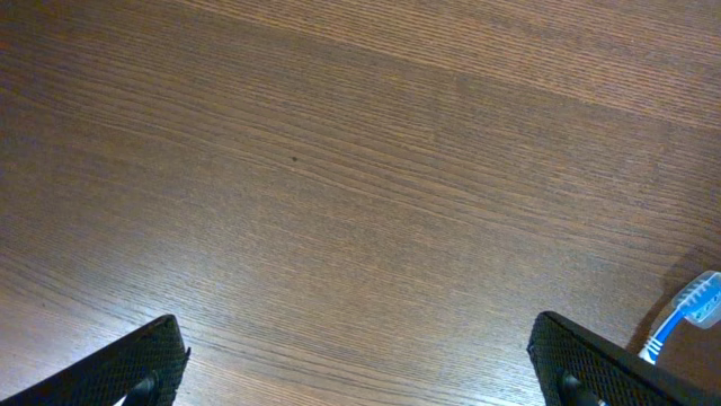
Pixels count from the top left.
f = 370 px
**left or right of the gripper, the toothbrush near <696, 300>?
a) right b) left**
a)

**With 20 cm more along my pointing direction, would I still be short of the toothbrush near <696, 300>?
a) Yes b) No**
b)

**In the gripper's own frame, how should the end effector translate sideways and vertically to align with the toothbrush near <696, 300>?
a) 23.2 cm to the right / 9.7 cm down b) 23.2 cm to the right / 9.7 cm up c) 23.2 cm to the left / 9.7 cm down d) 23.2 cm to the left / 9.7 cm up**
a)

